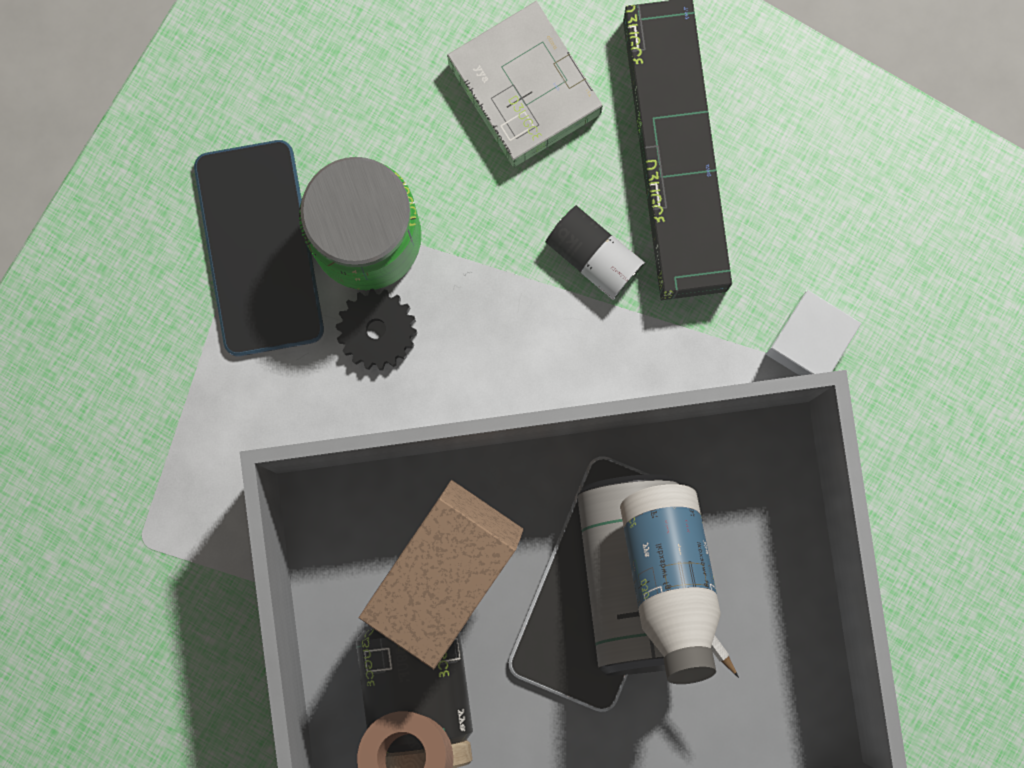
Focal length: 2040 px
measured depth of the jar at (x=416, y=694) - 4 feet.
